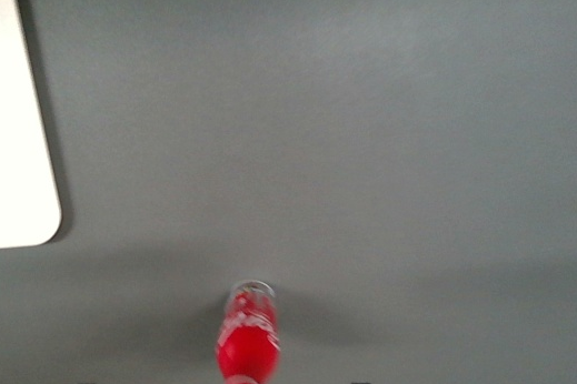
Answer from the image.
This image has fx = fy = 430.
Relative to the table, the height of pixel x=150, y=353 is 0.00 metres.
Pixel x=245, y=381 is 0.17 metres above the table.
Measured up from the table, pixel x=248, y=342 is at 0.12 metres.
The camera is 0.41 metres above the table.
